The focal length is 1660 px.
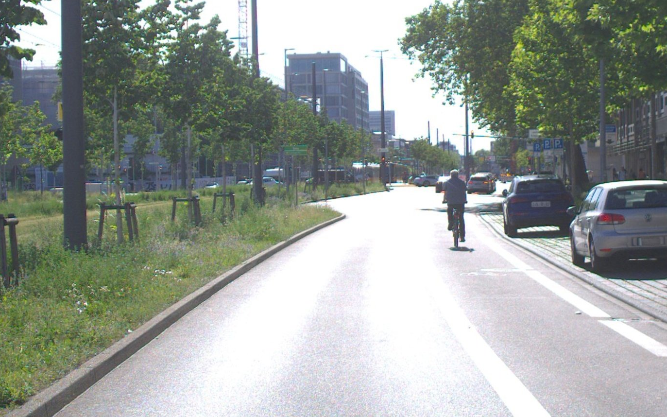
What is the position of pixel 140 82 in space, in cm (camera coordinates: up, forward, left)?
(229, 3038, 353)

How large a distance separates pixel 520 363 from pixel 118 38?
1714 centimetres

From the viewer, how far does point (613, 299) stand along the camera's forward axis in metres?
22.4

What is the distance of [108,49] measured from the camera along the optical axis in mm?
29795

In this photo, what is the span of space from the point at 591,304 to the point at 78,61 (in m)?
12.8

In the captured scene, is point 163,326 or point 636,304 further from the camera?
point 636,304

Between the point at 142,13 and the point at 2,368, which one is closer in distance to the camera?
the point at 2,368

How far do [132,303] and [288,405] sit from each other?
6.69 meters

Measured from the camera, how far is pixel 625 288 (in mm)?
23875

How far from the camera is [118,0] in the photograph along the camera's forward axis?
3024cm

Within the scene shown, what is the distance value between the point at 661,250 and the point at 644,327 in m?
9.15

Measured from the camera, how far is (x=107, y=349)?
14.2m

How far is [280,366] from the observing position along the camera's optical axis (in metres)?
14.0

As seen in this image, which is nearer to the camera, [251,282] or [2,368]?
[2,368]

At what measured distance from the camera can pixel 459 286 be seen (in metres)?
24.6

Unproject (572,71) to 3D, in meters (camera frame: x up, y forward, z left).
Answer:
(4.14, 50.75, -7.31)

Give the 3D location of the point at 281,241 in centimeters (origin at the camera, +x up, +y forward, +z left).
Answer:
(-72, 3690, 117)

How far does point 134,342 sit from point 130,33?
1583cm

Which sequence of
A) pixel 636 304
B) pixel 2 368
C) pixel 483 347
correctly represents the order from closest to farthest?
pixel 2 368 → pixel 483 347 → pixel 636 304

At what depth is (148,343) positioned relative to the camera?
49.2 feet

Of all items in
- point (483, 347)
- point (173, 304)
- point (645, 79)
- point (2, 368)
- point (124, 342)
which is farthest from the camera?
point (645, 79)

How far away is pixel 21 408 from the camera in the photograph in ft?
34.7

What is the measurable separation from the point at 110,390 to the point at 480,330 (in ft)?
20.2
